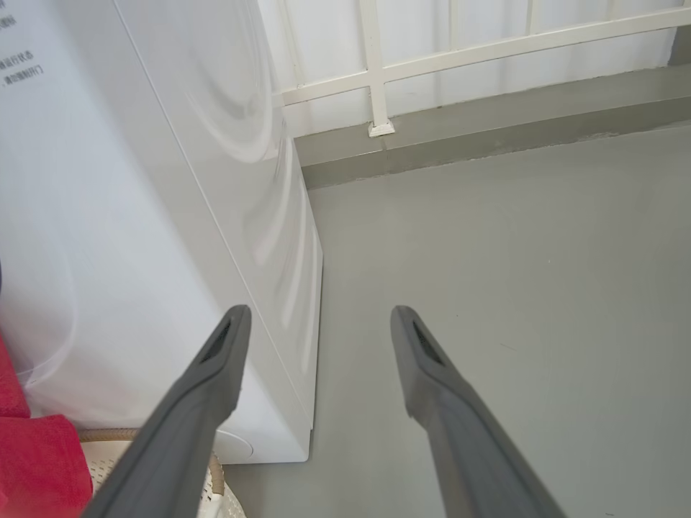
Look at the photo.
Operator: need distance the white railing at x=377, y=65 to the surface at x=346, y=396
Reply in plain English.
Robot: roughly 92.0cm
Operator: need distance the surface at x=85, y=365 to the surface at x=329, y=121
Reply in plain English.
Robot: roughly 109.5cm
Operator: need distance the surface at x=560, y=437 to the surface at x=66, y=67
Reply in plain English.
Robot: roughly 57.3cm
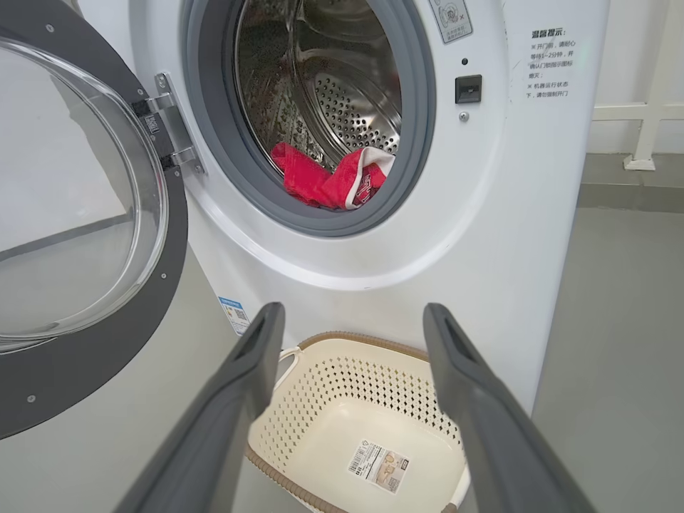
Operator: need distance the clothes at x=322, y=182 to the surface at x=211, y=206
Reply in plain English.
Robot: roughly 20.0cm
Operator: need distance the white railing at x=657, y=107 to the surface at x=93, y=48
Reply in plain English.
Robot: roughly 131.1cm
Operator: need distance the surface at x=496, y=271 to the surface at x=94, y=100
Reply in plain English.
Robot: roughly 52.2cm
